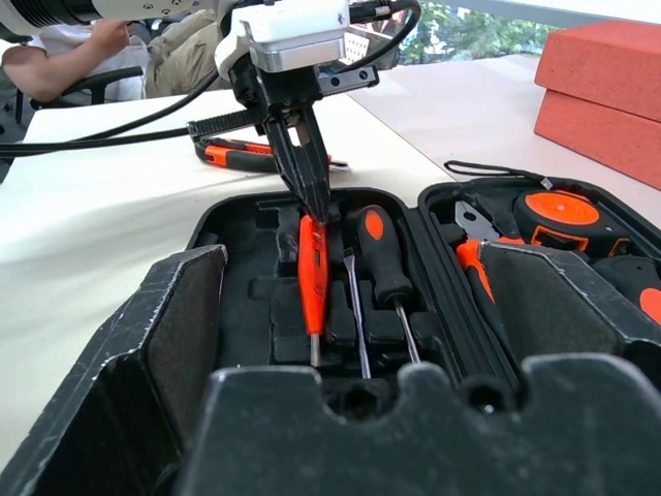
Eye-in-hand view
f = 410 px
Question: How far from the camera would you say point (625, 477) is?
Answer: Roughly 0.041m from the viewpoint.

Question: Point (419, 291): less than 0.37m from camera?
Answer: yes

